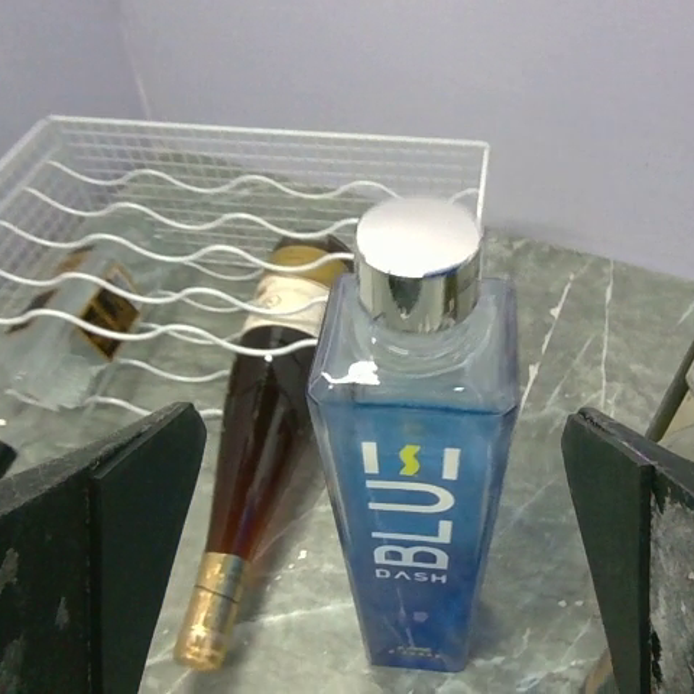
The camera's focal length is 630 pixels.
Query: Estimate how much forward motion is left before the fingertips draw even with the brown wine bottle near [265, 425]. Give it in mm. Roughly is fine.
Result: About 149 mm
Query: How much do the fingers need to go left or right to get in line with the brown wine bottle near [265, 425] (mm)? Roughly is fine.
Result: 90 mm left
